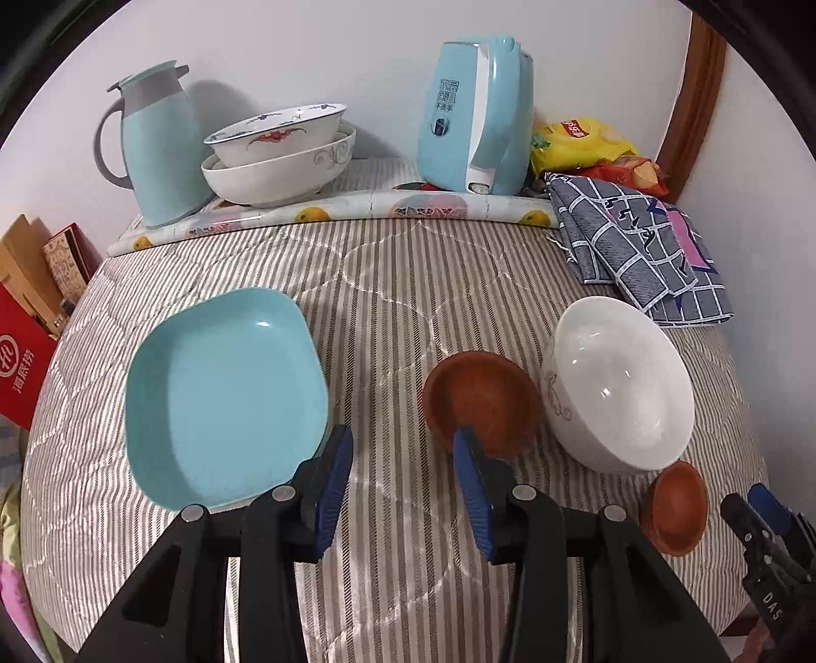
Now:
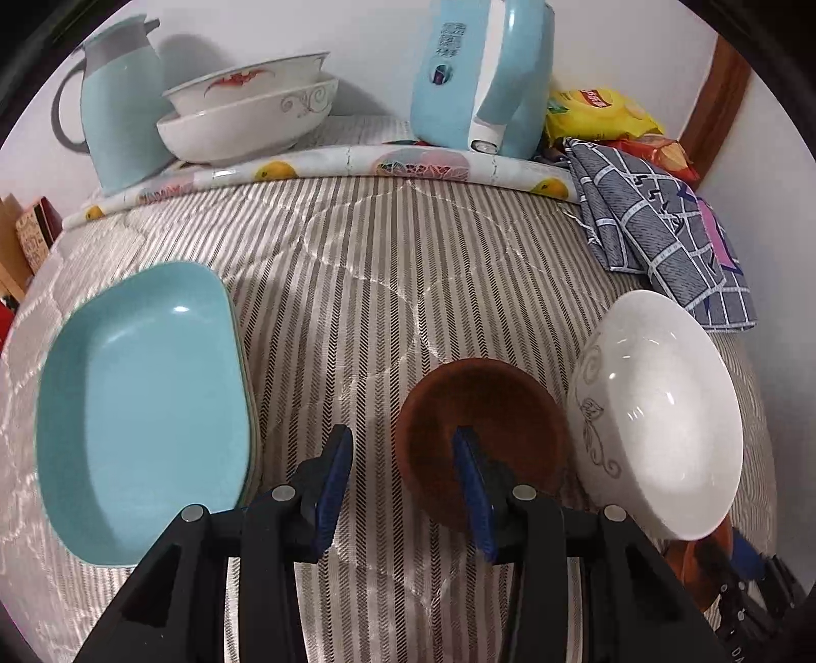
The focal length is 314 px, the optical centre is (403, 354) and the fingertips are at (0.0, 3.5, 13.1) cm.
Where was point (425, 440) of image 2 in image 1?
[441, 410]
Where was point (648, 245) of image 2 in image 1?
[613, 259]
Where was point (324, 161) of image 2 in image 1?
[351, 206]
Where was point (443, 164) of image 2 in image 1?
[446, 206]
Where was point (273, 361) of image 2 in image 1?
[330, 361]
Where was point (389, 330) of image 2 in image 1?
[412, 337]
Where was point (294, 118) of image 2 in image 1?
[324, 169]
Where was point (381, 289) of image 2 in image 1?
[405, 309]
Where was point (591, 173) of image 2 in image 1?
[566, 203]
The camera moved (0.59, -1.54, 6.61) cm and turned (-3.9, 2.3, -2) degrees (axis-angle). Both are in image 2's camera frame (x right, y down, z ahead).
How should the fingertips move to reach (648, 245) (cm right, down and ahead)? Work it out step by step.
In image 1: (613, 259)
Lens distortion: too large to triangulate
Estimated depth: about 17.2 cm
Right of the camera: about 18.5 cm
Down from the camera: about -8.2 cm
Offset = (right, down, depth) - fingertips = (18.5, -8.2, 17.2) - (0.0, 3.5, 13.1) = (18.5, -11.7, 4.1) cm
Between the fingers? no
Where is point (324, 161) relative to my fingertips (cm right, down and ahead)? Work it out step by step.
In image 1: (351, 206)
Lens distortion: too large to triangulate
Estimated depth: about 21.7 cm
Right of the camera: about -6.5 cm
Down from the camera: about -15.8 cm
Offset = (right, down, depth) - fingertips = (-6.5, -15.8, 21.7) - (0.0, 3.5, 13.1) = (-6.5, -19.3, 8.6) cm
Between the fingers? no
